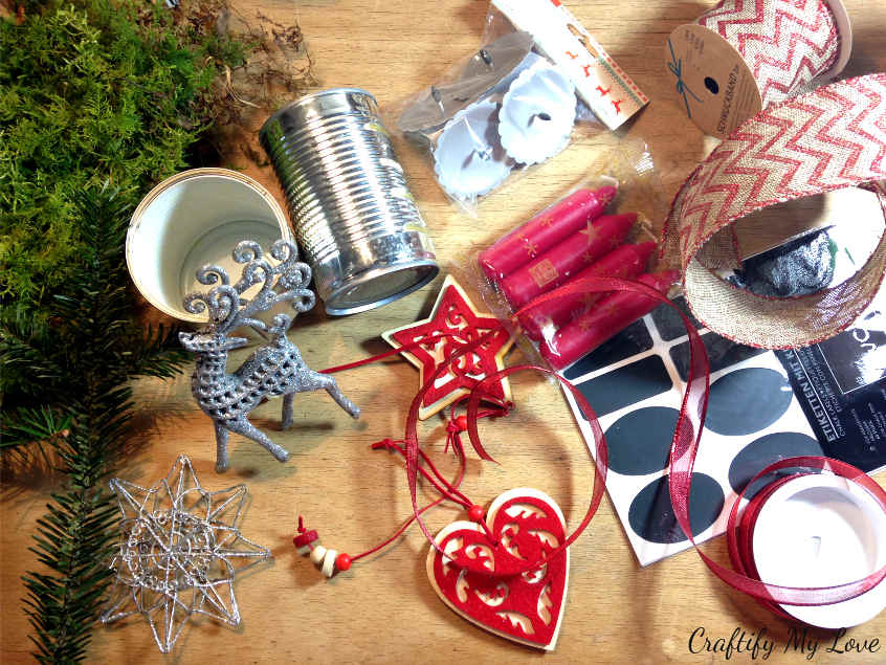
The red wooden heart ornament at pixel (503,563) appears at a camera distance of 47 cm.
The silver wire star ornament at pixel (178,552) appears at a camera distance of 45 cm.
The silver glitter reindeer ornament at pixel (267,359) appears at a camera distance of 44 cm.
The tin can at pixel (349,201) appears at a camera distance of 46 cm.
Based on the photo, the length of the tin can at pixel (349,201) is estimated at 12 cm.
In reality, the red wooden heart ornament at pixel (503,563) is 8 cm wide.
